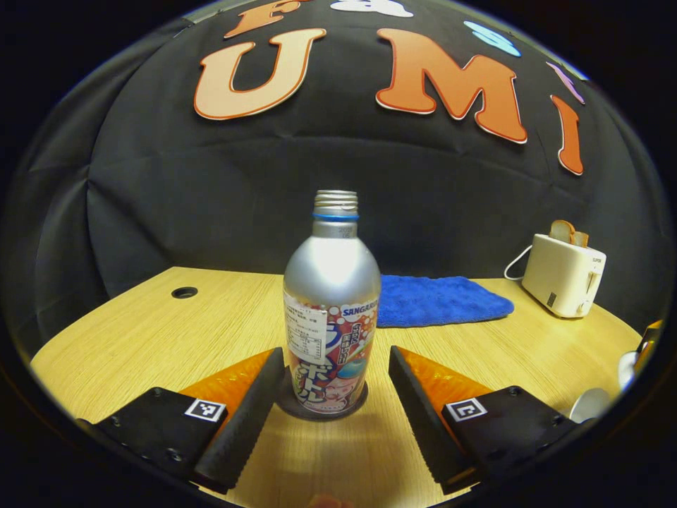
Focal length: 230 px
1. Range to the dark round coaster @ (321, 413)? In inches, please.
Approx. 5.6 in.
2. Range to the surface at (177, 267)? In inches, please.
Approx. 18.3 in.
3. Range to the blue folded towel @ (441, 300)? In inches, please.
Approx. 13.4 in.
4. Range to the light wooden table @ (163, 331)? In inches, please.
Approx. 8.8 in.
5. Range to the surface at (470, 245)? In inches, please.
Approx. 17.6 in.
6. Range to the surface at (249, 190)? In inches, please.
Approx. 15.6 in.
